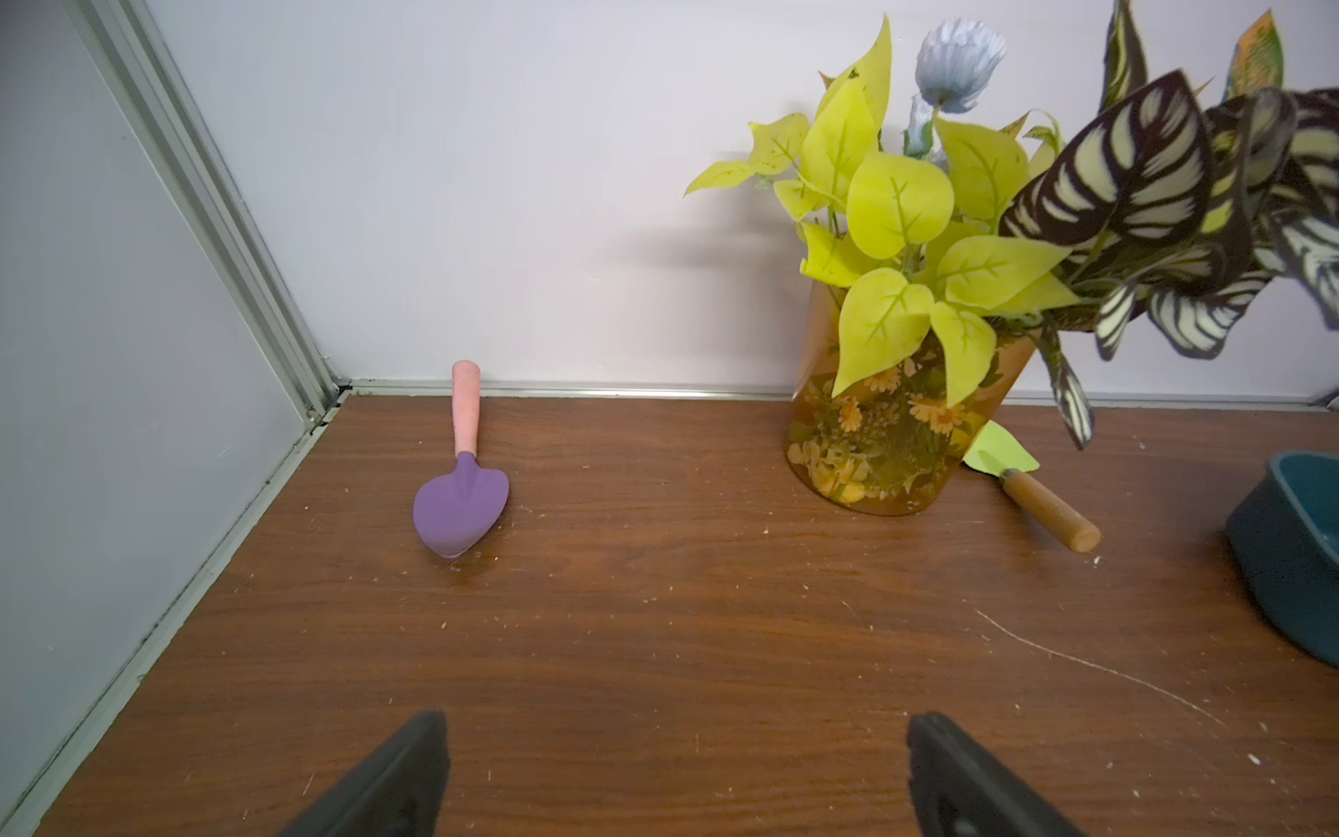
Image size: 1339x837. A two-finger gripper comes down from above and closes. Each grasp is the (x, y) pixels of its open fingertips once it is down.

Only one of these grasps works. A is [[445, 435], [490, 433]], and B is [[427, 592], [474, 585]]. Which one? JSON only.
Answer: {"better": "A", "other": "misses"}

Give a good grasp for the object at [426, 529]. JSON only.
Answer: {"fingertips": [[444, 466], [491, 454]]}

